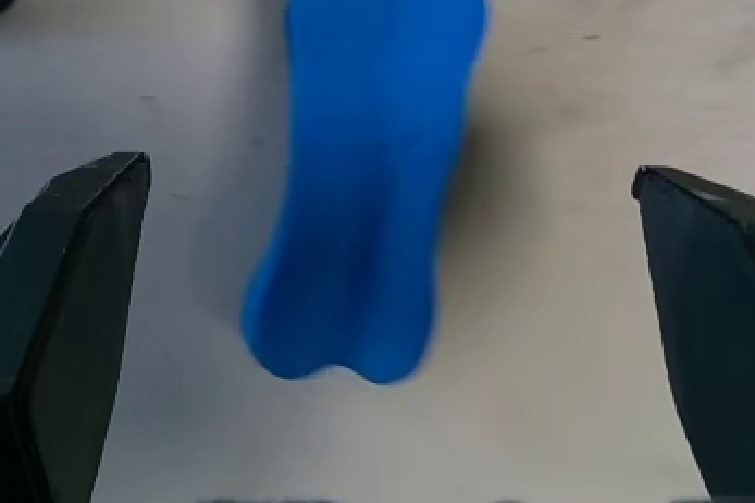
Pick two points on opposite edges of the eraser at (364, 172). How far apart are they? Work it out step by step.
Actual size ~ 2.6 cm
Opposite edges: (287, 161), (446, 184)
Size in pixels = sqrt((446 - 287)**2 + (184 - 161)**2) = 161 px
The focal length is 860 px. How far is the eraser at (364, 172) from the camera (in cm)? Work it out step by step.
Depth = focal length * actual size / size in pixels = 860 * 2.6 / 161 = 13.9 cm
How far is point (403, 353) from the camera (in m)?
0.14
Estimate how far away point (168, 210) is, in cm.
15.9
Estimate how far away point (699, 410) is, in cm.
10.1
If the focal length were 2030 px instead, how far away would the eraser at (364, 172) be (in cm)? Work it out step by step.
Depth = focal length * actual size / size in pixels = 2030 * 2.6 / 161 = 32.8 cm
